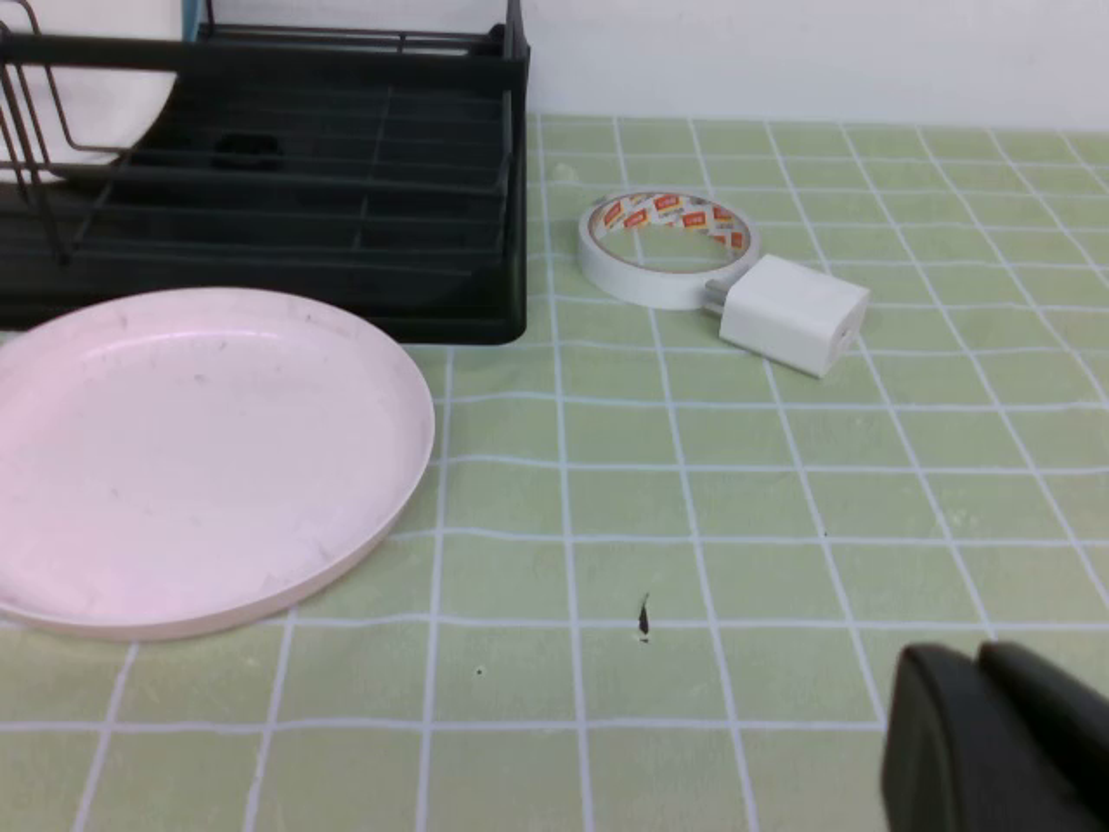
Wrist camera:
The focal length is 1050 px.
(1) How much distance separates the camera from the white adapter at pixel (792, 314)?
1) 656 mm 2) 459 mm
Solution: 2)
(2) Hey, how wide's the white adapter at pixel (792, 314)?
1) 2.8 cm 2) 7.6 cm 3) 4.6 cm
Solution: 3)
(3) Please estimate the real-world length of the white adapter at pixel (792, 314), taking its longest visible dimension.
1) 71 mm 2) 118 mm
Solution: 1)
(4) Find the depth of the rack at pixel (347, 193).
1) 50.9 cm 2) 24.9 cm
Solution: 1)
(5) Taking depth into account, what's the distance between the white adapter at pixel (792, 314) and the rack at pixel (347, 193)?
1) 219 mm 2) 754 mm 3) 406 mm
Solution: 1)
